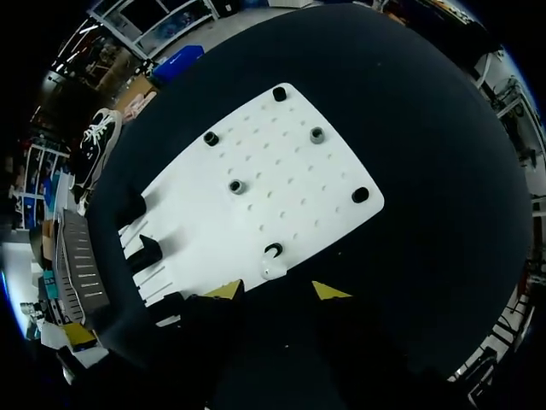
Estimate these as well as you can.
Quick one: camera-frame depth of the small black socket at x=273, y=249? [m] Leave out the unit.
0.135
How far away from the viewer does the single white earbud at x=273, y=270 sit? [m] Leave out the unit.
0.111
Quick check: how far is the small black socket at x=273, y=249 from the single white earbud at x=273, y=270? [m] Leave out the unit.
0.025
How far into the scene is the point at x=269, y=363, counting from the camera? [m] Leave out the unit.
0.145
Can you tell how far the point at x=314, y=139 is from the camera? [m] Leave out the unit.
0.139
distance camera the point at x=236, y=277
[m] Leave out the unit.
0.150
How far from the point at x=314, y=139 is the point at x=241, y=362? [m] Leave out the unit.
0.242
